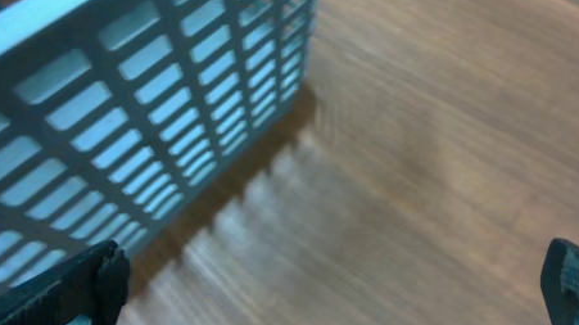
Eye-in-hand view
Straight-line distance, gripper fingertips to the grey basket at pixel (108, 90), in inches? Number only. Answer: 5.8
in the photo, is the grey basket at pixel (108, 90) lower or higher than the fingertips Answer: higher
